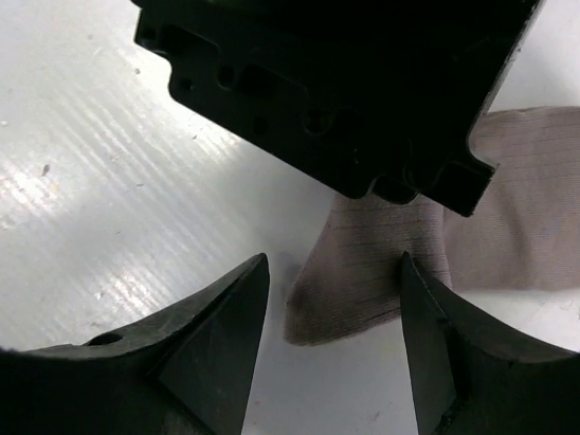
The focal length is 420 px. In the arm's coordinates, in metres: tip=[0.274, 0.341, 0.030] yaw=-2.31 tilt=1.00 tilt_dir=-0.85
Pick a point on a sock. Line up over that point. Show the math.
Sock: pixel (565, 217)
Going straight down, the gripper lands at: (331, 267)
Error right in the picture: about 0.110 m
Error up in the picture: about 0.022 m
Picture right, in the arm's axes = (cos(yaw), sin(yaw)) = (cos(-2.31), sin(-2.31)) = (-0.674, -0.739)
Picture up, in the arm's axes = (-sin(yaw), cos(yaw)) = (0.739, -0.674)
Move = error right * picture right + error up * picture up = 0.110 * (-0.674, -0.739) + 0.022 * (0.739, -0.674) = (-0.058, -0.096) m
Target = tip + move = (0.274, 0.341) + (-0.058, -0.096) = (0.216, 0.245) m
Length of the move = sqrt((-0.058)^2 + (-0.096)^2) = 0.112 m
Lined up before moving (within 0.02 m)? 0.112 >= 0.02, so no
